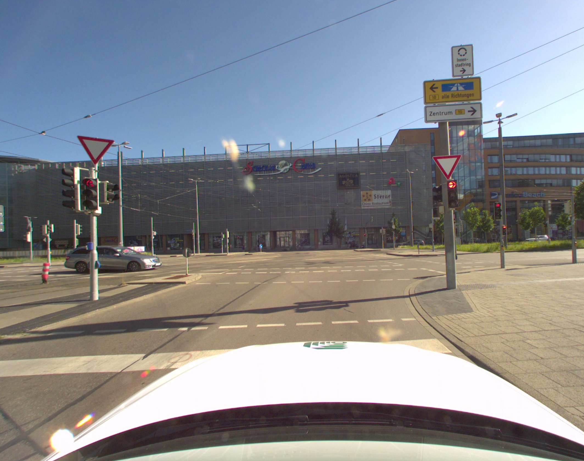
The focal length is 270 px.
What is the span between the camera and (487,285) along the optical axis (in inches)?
293

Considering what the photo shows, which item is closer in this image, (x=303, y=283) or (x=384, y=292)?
(x=384, y=292)

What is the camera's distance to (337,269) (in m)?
13.5

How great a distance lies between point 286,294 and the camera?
7.75 metres

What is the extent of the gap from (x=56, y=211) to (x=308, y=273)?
85.0 metres

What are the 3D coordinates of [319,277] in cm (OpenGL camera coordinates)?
(118, -191, -1079)

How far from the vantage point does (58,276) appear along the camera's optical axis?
15225 millimetres

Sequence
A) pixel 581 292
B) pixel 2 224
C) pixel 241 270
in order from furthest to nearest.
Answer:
pixel 2 224, pixel 241 270, pixel 581 292

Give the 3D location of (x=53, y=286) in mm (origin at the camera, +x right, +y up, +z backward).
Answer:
(-8915, -2115, -11152)

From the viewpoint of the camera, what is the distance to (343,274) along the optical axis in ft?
37.6

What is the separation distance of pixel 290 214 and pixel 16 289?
54342 mm

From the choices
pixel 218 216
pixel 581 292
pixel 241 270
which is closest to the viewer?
pixel 581 292

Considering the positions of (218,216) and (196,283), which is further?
(218,216)

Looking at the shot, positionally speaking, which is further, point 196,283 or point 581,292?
point 196,283

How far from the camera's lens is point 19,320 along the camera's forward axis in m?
5.82

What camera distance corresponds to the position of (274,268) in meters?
14.6

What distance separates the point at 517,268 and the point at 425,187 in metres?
53.0

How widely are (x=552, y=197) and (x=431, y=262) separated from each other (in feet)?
239

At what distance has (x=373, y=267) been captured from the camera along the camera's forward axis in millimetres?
13830

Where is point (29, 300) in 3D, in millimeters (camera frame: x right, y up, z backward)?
(-6990, -1895, -8022)

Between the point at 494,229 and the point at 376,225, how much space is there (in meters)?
30.7

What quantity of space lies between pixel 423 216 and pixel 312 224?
25.7 m

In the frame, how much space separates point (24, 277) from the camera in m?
15.2
